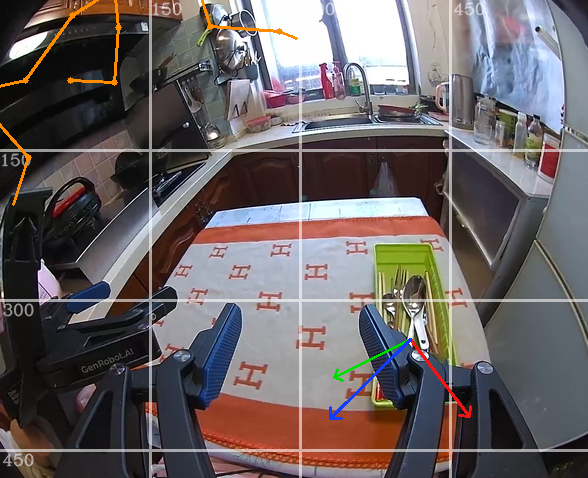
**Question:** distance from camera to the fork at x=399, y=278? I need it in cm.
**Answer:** That's 39.0 cm.

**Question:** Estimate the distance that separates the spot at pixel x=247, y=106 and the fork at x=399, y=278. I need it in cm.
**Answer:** Approximately 142.2 cm.

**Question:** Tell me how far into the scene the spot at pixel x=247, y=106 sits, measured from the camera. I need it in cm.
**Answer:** 134.6 cm from the camera.

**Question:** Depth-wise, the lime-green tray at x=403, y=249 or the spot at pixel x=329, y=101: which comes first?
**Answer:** That's the lime-green tray at x=403, y=249.

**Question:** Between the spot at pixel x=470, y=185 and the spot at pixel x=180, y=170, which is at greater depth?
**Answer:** The more distant is the spot at pixel x=180, y=170.

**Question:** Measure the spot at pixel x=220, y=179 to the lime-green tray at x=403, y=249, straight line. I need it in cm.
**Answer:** 87.5 cm

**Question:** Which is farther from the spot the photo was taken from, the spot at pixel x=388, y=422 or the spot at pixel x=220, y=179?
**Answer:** The spot at pixel x=220, y=179 is farther.

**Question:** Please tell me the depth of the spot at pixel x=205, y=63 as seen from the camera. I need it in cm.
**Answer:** 93.8 cm.

